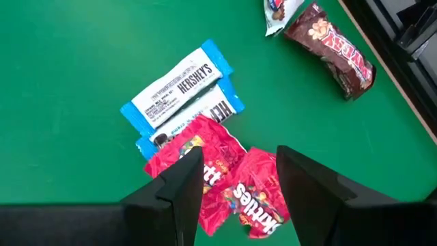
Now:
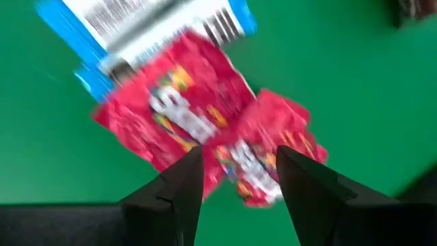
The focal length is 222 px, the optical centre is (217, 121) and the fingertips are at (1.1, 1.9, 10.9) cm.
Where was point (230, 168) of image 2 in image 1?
[233, 203]
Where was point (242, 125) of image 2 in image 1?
[239, 171]
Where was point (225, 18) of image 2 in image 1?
[223, 105]
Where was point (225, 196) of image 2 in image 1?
[231, 231]
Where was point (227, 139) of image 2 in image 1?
[229, 181]
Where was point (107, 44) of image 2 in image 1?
[155, 125]
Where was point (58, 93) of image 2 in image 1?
[124, 156]
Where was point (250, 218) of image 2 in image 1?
out of view
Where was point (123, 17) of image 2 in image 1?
[164, 110]
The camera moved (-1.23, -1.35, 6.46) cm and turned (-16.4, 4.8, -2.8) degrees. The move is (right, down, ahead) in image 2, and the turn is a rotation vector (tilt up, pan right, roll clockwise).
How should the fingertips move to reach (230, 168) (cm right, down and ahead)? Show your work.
Match in image 1: (233, 203)
Lens distortion: small
Corrected for the turn = (233, 203) rotated by (16.4, -4.8, 2.8) degrees = (212, 136)
Parallax in y = 136 - 168 = -32 px
Pixels from centre = 136 - 121 = 15 px
Depth = (focal length * move down - pixels from centre * move ahead) / parallax = (222 * (-1.35) - 15 * 6.46) / (-32) = (-299.7 - 96.9) / (-32) = -396.6 / (-32) = 12.4 cm
Right of the camera = (x - centre x) * depth / focal length = (230 - 217) * 12.4 / 222 = 0.7 cm
Down from the camera = (y - centre y) * depth / focal length = (168 - 121) * 12.4 / 222 = 2.6 cm
Offset = (right, down, depth) - fingertips = (0.7, 2.6, 12.4) - (1.1, 1.9, 10.9) = (-0.4, 0.7, 1.5) cm
Between the fingers? maybe
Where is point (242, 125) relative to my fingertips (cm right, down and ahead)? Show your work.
Match in image 1: (239, 171)
Lens distortion: small
Corrected for the turn = (239, 171) rotated by (16.4, -4.8, 2.8) degrees = (219, 107)
Parallax in x = 219 - 242 = -23 px
Pixels from centre = 219 - 217 = 2 px
Depth = (focal length * move right - pixels from centre * move ahead) / parallax = (222 * (-1.23) - 2 * 6.46) / (-23) = (-273.06 - 12.92) / (-23) = -285.98 / (-23) = 12.4 cm
Right of the camera = (x - centre x) * depth / focal length = (242 - 217) * 12.4 / 222 = 1.4 cm
Down from the camera = (y - centre y) * depth / focal length = (125 - 121) * 12.4 / 222 = 0.2 cm
Offset = (right, down, depth) - fingertips = (1.4, 0.2, 12.4) - (1.1, 1.9, 10.9) = (0.3, -1.7, 1.5) cm
Between the fingers? no
